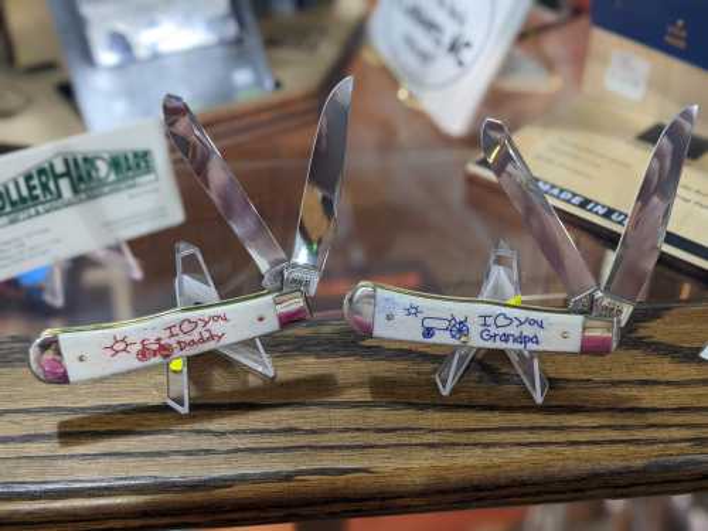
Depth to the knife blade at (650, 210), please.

53.3 cm.

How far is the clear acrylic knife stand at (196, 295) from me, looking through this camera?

Estimated at 55.2 cm.

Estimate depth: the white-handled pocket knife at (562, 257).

53.9 cm or so.

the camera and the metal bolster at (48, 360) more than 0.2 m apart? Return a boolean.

true

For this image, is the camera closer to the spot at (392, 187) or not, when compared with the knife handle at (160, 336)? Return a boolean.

false

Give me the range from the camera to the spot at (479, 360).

About 55.8 cm from the camera.

